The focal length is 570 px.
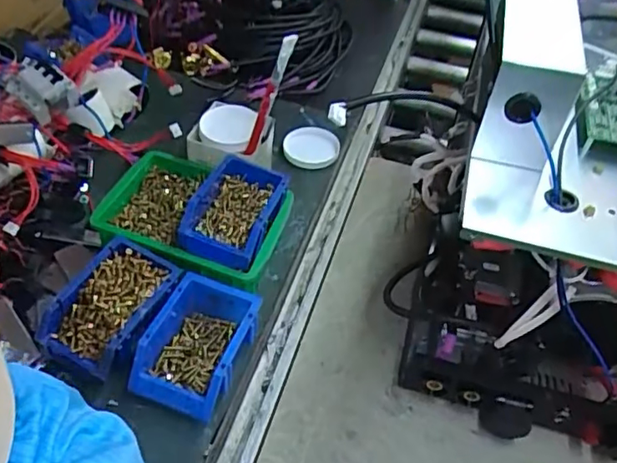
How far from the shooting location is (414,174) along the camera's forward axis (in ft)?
2.490

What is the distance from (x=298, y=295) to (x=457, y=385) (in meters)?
0.274

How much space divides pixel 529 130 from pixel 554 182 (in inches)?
2.25

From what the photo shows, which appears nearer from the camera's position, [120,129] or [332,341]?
[332,341]

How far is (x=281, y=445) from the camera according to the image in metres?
0.688

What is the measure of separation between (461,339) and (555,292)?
21.4 cm

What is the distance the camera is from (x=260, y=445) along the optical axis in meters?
0.687

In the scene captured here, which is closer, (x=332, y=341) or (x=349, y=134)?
(x=332, y=341)

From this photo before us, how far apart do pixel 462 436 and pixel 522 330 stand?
17.1 cm

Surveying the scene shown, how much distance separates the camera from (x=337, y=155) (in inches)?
42.15

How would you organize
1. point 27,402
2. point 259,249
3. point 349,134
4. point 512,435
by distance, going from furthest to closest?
point 349,134, point 259,249, point 512,435, point 27,402

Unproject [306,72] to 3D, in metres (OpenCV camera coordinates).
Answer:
(-0.004, -0.364, 1.301)

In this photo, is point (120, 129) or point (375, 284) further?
point (120, 129)

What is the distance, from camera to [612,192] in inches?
21.81

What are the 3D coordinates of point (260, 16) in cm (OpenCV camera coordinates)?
(-11.0, -48.7, 128.8)

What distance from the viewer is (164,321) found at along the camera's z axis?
711 millimetres

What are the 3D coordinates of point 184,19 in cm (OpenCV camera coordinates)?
(-27.7, -47.4, 127.3)

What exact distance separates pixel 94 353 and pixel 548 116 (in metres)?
0.556

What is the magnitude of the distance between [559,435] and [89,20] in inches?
41.76

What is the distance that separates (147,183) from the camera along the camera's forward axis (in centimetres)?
87.5

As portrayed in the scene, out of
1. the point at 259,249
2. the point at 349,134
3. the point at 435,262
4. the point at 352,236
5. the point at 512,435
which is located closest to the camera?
the point at 512,435

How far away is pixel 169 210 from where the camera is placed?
83.6 cm

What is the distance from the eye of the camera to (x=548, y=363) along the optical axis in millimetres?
775
